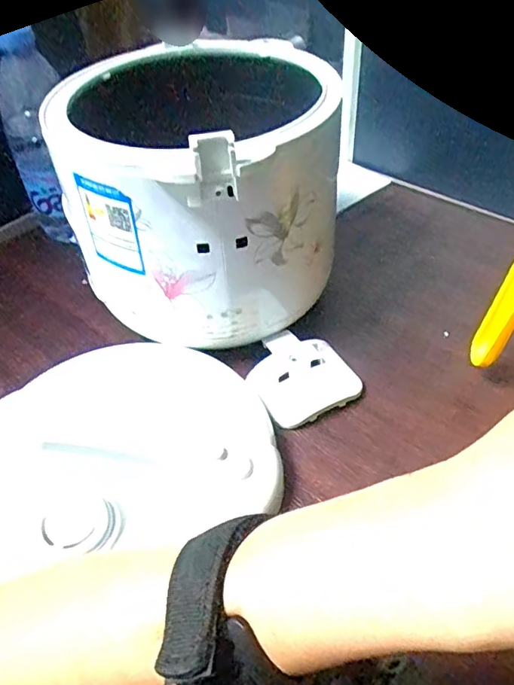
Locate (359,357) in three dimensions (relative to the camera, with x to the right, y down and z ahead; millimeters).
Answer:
(81, 12, 429)

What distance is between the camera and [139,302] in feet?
1.300

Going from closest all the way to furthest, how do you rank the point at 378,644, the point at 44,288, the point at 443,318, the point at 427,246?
the point at 378,644, the point at 443,318, the point at 427,246, the point at 44,288

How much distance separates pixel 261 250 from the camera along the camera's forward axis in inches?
14.09

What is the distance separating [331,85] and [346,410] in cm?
22.9

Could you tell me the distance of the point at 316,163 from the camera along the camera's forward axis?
351 mm

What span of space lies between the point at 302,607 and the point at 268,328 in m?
0.270

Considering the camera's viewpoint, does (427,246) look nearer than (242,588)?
No

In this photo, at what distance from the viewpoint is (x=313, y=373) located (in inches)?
16.27

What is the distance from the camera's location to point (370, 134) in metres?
0.634

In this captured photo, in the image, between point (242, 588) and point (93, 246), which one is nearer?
point (242, 588)

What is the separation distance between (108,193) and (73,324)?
1.629ft

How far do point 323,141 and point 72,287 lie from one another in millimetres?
485

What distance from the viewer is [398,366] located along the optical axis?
425 millimetres

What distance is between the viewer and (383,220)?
575mm

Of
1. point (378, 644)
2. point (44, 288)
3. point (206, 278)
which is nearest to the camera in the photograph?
point (378, 644)

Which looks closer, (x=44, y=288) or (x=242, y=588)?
(x=242, y=588)

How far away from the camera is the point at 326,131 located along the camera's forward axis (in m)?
0.349

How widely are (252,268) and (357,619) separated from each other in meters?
0.250

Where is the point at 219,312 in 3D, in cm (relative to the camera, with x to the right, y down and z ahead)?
(-2.6, -2.2, 38.7)

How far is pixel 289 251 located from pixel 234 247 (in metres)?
0.046

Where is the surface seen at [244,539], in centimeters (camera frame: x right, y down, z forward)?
(-0.4, 6.4, 17.7)

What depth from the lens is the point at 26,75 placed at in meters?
0.471
